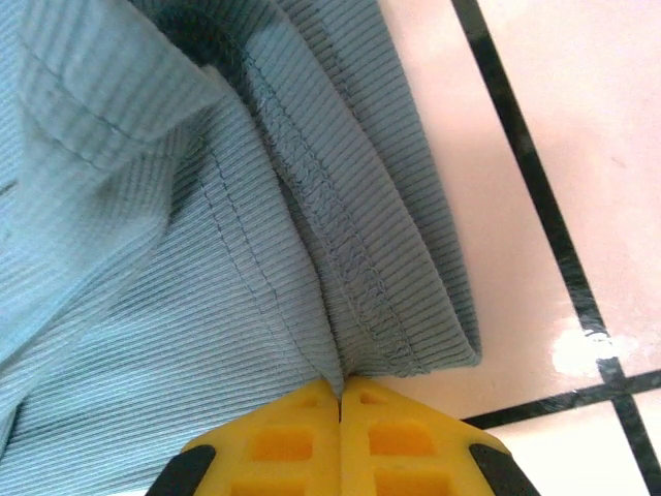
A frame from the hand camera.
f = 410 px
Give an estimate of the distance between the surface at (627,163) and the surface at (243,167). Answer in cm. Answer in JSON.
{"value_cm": 7.3}
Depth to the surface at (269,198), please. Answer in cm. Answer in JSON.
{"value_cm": 8.6}
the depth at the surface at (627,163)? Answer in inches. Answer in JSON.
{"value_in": 2.8}
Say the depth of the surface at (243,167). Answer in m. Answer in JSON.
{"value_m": 0.086}
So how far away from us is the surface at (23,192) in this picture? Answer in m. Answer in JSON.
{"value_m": 0.077}
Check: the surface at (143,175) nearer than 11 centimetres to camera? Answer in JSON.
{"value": true}
